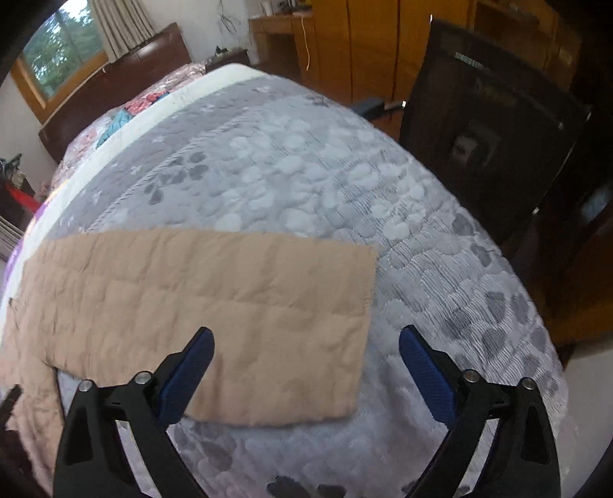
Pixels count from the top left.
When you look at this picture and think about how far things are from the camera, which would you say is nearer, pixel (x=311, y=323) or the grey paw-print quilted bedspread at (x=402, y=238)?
Pixel (x=311, y=323) sits closer.
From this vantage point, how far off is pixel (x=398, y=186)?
Looks like 17.3 centimeters.
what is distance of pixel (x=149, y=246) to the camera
17.0 centimeters, roughly.
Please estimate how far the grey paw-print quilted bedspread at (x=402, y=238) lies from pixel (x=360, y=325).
My estimate is 7.1 centimeters.
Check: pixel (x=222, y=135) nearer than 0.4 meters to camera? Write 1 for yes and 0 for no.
1
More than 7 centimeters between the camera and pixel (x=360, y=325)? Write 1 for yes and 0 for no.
1
